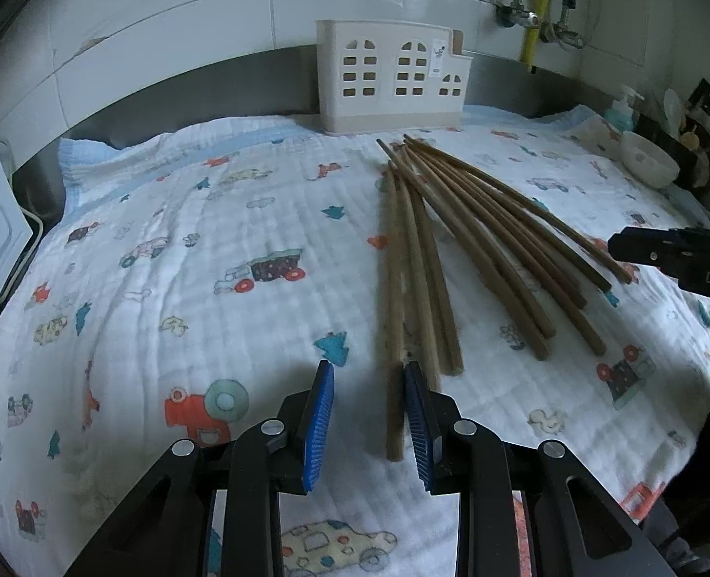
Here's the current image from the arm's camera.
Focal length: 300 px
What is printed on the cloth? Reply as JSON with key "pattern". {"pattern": "colourful vehicles, trees and animals"}
Does the camera see the patterned white cloth near <181, 272> from a shorter distance than the white house-shaped utensil holder near <391, 91>? Yes.
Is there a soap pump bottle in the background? Yes, there is a pump bottle at the back right.
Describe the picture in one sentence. A black gripper with blue pads reaches towards a pile of thin brown sticks on a printed white cloth, with a pale plastic basket behind them.
